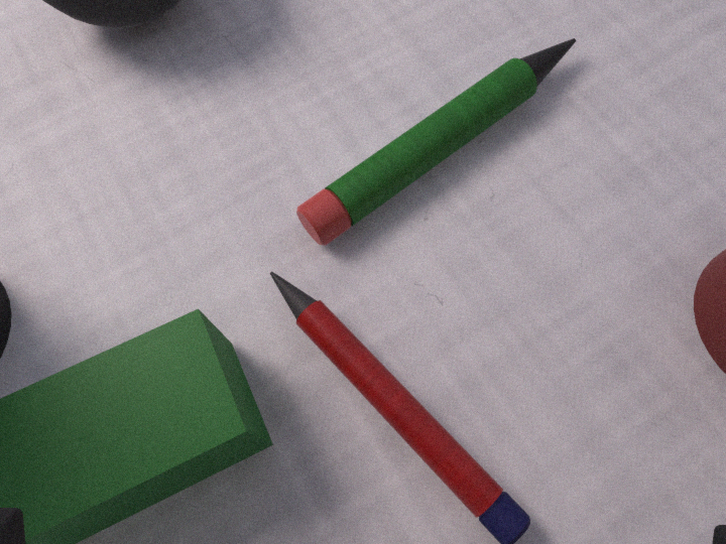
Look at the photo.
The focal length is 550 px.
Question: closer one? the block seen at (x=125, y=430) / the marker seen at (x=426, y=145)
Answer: The block is nearer the lens.

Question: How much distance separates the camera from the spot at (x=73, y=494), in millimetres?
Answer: 119 millimetres, roughly.

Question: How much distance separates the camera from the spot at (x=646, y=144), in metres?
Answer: Maybe 0.19 metres.

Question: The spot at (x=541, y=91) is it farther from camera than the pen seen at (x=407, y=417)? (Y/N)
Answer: Y

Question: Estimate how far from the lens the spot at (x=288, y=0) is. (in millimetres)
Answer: I'd say 217 millimetres.

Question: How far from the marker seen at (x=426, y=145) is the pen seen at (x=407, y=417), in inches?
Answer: approx 3 inches

